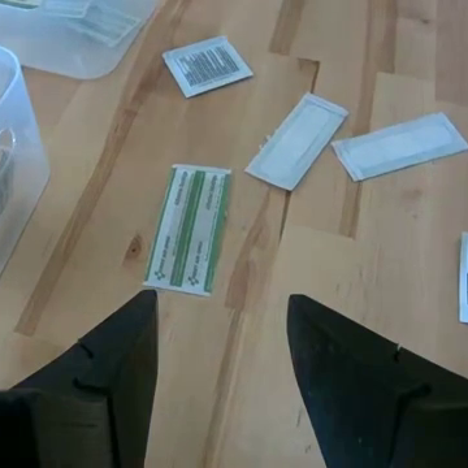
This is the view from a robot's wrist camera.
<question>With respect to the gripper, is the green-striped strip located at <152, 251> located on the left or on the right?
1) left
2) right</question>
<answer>1) left</answer>
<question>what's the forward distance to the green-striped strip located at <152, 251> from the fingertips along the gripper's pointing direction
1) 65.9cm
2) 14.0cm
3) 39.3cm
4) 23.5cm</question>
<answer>2) 14.0cm</answer>
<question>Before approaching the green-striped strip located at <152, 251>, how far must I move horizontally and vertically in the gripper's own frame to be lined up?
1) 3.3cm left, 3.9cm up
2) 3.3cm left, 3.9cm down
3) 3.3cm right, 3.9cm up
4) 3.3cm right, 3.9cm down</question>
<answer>2) 3.3cm left, 3.9cm down</answer>
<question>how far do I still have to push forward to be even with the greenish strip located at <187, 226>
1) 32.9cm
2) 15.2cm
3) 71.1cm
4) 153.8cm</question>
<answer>2) 15.2cm</answer>
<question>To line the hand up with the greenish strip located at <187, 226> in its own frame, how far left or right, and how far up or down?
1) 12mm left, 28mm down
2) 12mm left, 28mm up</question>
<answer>1) 12mm left, 28mm down</answer>
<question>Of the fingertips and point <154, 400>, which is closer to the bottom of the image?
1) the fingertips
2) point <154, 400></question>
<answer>2) point <154, 400></answer>
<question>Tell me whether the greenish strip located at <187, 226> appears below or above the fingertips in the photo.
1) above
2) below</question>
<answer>1) above</answer>
